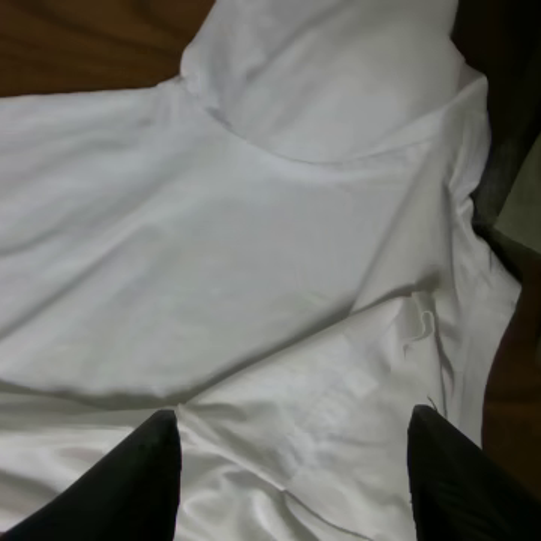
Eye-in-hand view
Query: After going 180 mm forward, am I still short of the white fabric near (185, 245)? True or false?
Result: True
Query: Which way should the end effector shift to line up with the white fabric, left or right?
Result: Left
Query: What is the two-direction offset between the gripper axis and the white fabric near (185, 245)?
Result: 72 mm to the left / 51 mm down
